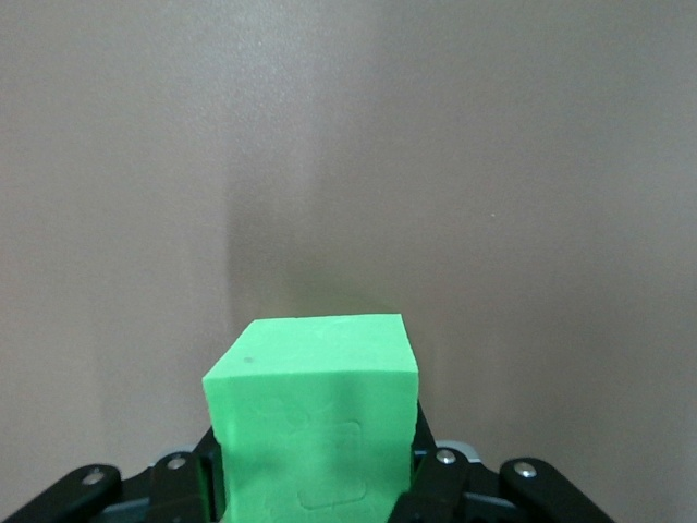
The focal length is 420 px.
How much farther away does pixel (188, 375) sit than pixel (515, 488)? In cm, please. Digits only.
8.3
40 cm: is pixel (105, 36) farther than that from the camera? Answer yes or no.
No
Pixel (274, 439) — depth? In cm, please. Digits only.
11.8
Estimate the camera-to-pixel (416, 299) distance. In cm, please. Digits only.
17.6
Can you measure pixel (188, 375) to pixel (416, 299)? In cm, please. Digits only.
10.3
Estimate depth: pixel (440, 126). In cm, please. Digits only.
16.3
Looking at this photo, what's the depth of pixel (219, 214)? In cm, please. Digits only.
17.1
